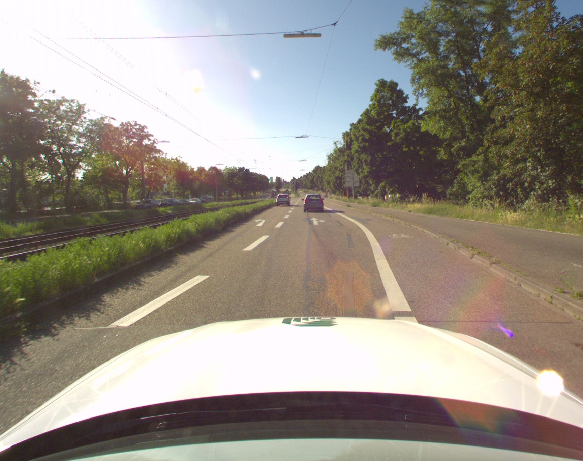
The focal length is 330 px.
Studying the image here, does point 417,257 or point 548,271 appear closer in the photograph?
point 548,271

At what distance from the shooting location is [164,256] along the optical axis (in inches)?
327

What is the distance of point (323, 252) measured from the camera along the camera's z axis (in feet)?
28.1

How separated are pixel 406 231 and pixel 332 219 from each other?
652 cm

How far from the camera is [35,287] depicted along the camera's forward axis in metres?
4.62

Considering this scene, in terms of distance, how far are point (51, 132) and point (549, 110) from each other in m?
43.8

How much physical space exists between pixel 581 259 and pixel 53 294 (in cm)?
910

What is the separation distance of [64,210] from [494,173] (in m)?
40.9

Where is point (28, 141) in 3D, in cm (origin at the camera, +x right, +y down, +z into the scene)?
(-2875, -976, 3617)

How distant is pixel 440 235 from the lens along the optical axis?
34.4 ft

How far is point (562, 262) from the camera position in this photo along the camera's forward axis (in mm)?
6131

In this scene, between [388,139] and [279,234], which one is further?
[388,139]

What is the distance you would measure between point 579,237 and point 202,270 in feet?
31.6

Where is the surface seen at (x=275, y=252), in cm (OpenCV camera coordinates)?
(-41, 54, 879)

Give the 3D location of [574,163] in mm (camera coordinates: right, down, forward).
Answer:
(10722, -2517, 11726)

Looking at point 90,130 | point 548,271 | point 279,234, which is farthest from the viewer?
point 90,130

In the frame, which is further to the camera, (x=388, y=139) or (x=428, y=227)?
(x=388, y=139)

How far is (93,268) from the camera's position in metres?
5.56

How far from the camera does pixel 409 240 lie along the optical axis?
1012cm

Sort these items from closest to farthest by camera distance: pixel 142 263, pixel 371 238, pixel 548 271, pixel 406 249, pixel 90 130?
pixel 548 271
pixel 142 263
pixel 406 249
pixel 371 238
pixel 90 130

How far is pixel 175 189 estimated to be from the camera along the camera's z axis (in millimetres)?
74455

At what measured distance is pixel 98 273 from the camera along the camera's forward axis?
6.00 metres

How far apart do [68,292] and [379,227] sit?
11.1 m
